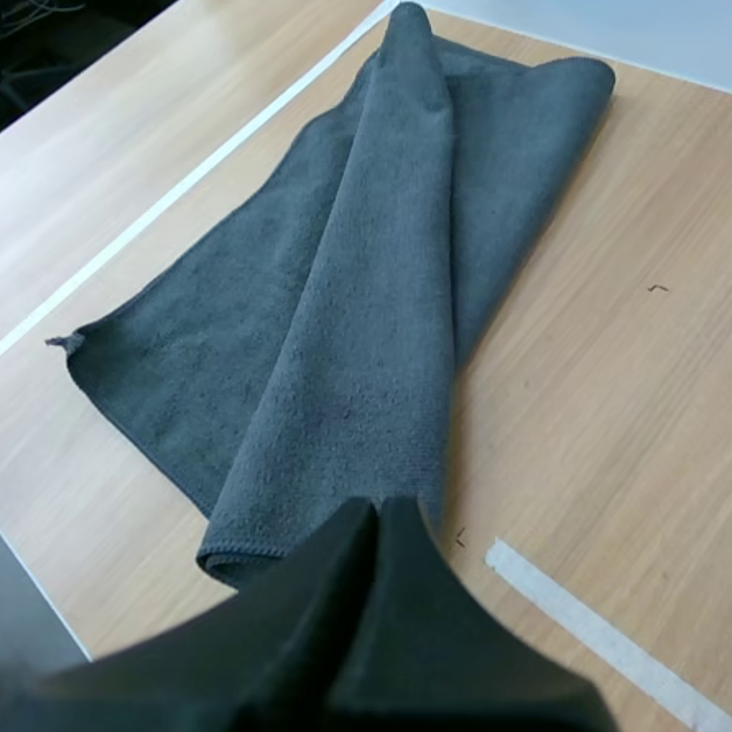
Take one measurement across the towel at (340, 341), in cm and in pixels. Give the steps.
Actual size ≈ 33.5 cm
Endpoints: (186, 494), (612, 73)
Size in the image = √((612 − 186)² + (494 − 73)²) = 599 px
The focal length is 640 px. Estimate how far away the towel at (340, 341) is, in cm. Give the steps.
Depth = focal length × actual size / size in the image = 640 × 33.5 / 599 = 35.8 cm
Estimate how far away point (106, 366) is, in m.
0.354
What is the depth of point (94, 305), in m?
0.397
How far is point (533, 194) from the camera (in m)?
0.353
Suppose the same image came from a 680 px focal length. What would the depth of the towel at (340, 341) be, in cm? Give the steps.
Depth = focal length × actual size / size in the image = 680 × 33.5 / 599 = 38.0 cm
